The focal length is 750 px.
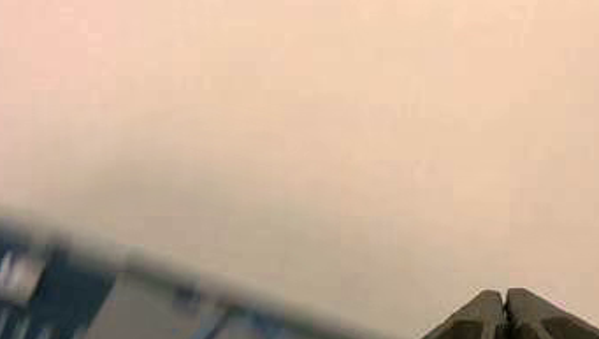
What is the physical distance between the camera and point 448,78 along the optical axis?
1.814 feet

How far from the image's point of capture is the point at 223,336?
0.40 m

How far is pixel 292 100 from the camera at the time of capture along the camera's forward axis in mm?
580

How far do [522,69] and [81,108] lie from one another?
0.34 m

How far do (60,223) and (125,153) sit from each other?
2.66 inches

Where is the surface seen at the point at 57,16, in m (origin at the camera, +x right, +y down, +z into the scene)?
(-0.199, -0.129, 0.692)

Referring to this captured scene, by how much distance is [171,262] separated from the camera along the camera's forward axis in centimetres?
53.5

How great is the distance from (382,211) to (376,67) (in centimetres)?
12.4

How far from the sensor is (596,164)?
484 mm

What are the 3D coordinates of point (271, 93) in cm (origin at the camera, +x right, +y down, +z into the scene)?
(-1.8, -5.8, 58.9)

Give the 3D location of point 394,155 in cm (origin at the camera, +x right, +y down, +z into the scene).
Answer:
(6.9, -1.0, 53.2)

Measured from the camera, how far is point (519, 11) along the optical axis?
1.855ft

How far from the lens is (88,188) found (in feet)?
1.93

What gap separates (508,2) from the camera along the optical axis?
572mm

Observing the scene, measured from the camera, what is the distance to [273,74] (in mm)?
598

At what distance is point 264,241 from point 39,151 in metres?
0.20

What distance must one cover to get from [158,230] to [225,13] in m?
0.20

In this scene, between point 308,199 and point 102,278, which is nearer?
point 102,278

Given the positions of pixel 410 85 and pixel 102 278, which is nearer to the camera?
pixel 102 278

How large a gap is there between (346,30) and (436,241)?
0.20 m
